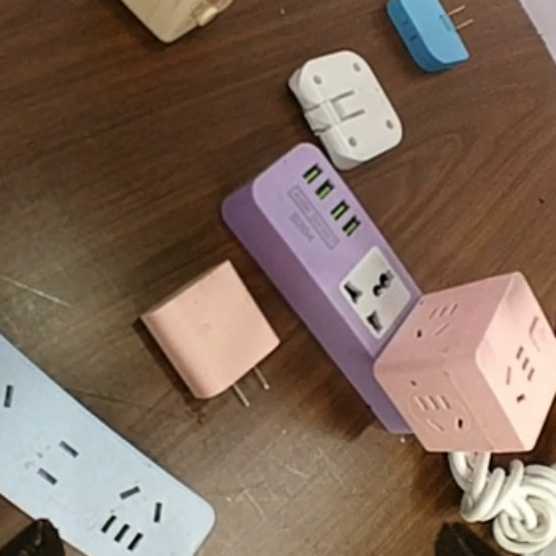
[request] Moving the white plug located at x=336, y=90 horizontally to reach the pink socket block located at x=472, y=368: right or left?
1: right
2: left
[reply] 1
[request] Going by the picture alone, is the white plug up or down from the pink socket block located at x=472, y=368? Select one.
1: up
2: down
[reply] 1
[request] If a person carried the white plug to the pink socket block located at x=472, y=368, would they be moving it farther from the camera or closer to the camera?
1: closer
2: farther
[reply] 1
